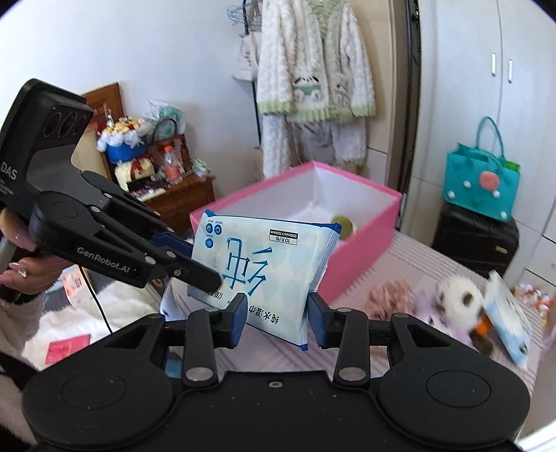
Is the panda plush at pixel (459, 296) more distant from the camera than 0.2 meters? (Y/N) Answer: Y
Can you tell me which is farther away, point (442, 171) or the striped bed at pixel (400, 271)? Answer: point (442, 171)
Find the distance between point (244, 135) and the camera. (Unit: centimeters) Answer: 155.9 centimeters
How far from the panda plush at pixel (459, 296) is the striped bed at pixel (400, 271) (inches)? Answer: 5.8 inches
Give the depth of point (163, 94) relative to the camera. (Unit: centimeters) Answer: 113.8 centimeters
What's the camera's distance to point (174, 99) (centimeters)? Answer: 119.2 centimeters
